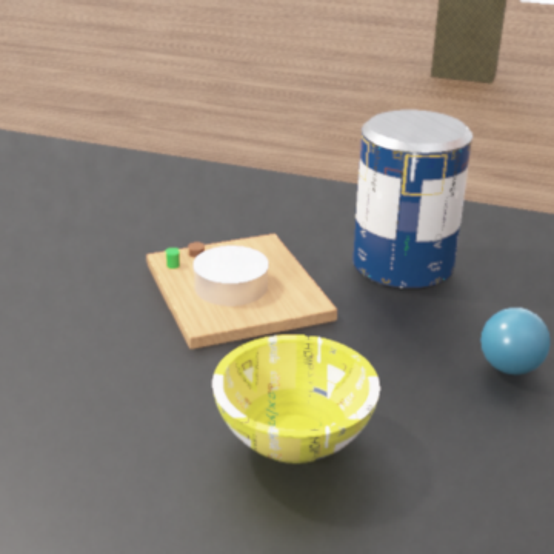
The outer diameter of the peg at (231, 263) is 5 cm.
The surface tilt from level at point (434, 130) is 0 deg.
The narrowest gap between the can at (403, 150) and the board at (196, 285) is 4 cm.
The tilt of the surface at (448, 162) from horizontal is 90 deg.
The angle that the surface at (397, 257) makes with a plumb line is 0 deg.
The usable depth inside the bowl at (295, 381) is 4 cm.
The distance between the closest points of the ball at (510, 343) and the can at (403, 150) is 8 cm.
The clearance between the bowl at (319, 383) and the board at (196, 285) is 7 cm.
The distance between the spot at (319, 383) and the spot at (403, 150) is 17 cm.
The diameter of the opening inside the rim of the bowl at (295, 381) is 8 cm.
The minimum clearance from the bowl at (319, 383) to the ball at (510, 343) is 9 cm.
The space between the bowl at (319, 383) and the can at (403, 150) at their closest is 13 cm.
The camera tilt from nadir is 60 deg.
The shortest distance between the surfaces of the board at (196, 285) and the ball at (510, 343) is 10 cm.
